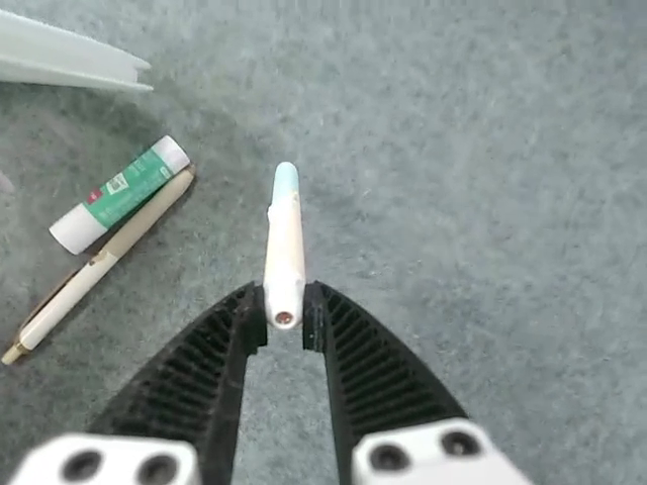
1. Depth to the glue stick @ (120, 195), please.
Depth: 24.4 cm.
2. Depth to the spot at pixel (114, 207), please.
Depth: 24.3 cm.
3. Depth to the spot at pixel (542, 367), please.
Depth: 30.2 cm.
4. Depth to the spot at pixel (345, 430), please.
Depth: 8.9 cm.
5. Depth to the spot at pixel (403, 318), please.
Depth: 28.6 cm.
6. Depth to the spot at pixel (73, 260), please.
Depth: 25.2 cm.
